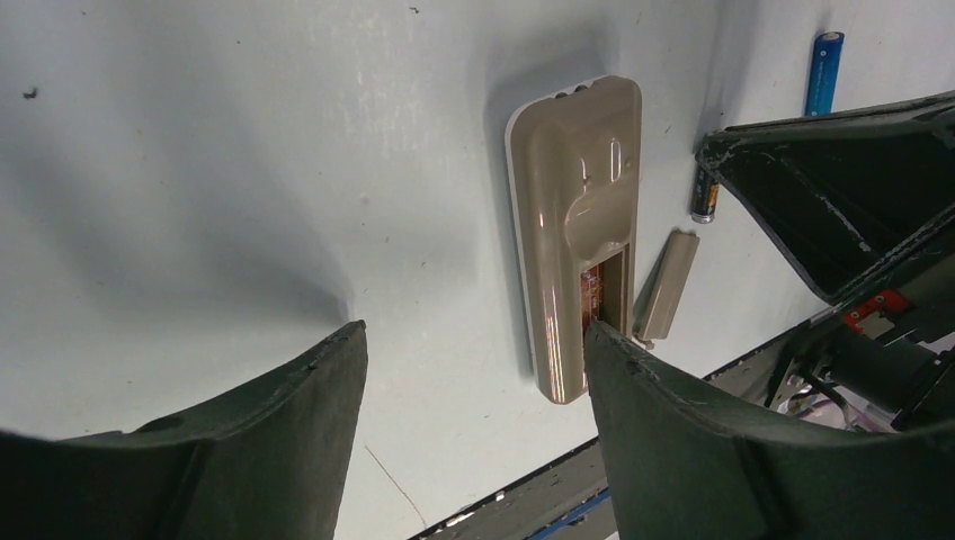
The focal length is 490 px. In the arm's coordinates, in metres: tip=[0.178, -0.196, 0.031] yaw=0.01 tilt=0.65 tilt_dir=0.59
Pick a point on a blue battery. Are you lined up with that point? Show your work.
Blue battery: at (827, 47)
Going straight down, the gripper lands at: (437, 294)
Gap right in the image ≈ 0.202 m
Gap up in the image ≈ 0.068 m
Image right, in the arm's axes = (cos(yaw), sin(yaw)) = (cos(0.01), sin(0.01)) = (1.000, 0.010)
Image up, in the arm's axes = (-sin(yaw), cos(yaw)) = (-0.010, 1.000)
Move = gap right × image right + gap up × image up = 0.202 × (1.000, 0.010) + 0.068 × (-0.010, 1.000) = (0.201, 0.070) m
Target = tip + move = (0.178, -0.196) + (0.201, 0.070) = (0.379, -0.126) m
Distance to move = √(0.201² + 0.070²) = 0.213 m
Lined up (within 0.02 m)? 0.213 ≥ 0.02, so no
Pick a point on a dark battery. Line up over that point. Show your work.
Dark battery: at (704, 182)
Going straight down, the gripper lands at: (437, 294)
Gap right in the image ≈ 0.134 m
Gap up in the image ≈ 0.016 m
Image right, in the arm's axes = (cos(yaw), sin(yaw)) = (cos(0.01), sin(0.01)) = (1.000, 0.010)
Image up, in the arm's axes = (-sin(yaw), cos(yaw)) = (-0.010, 1.000)
Move = gap right × image right + gap up × image up = 0.134 × (1.000, 0.010) + 0.016 × (-0.010, 1.000) = (0.134, 0.017) m
Target = tip + move = (0.178, -0.196) + (0.134, 0.017) = (0.312, -0.179) m
Distance to move = √(0.134² + 0.017²) = 0.135 m
Already lined up (within 0.02 m)? 0.135 ≥ 0.02, so no
